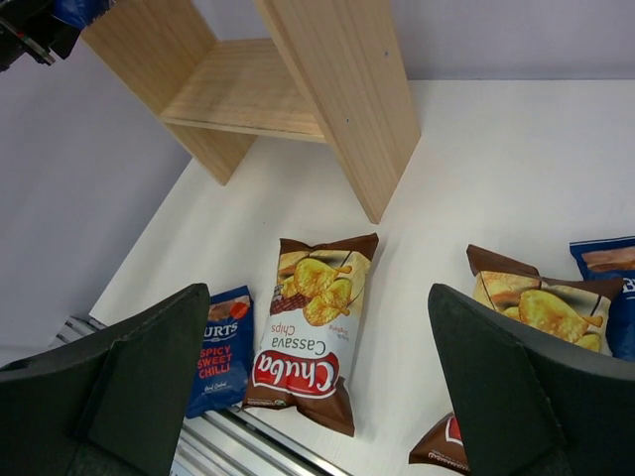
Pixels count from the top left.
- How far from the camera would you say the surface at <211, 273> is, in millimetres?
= 755
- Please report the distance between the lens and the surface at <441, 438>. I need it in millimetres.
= 419
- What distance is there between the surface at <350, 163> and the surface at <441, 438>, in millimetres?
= 357
